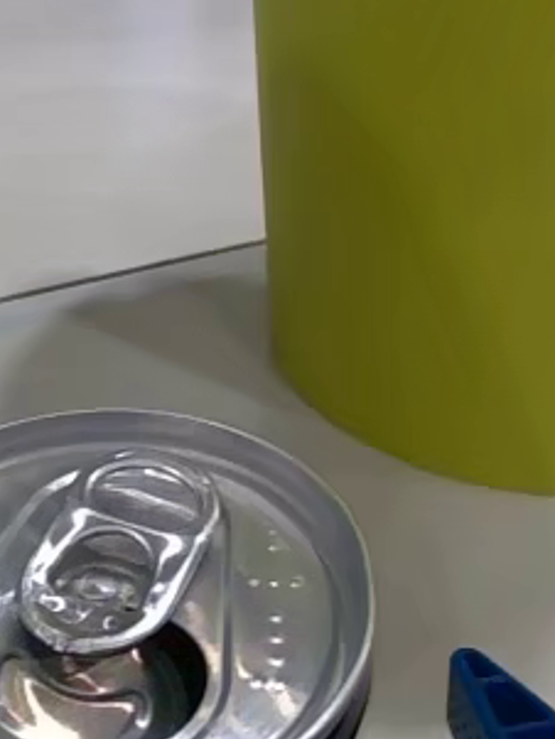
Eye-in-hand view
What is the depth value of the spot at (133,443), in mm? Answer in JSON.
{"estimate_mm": 110}
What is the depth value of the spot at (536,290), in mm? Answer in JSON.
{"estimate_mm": 227}
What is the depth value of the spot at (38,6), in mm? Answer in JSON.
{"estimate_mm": 682}
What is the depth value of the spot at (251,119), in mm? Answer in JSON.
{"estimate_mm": 502}
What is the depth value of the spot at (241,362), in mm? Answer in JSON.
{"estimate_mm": 309}
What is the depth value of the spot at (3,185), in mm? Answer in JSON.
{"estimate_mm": 420}
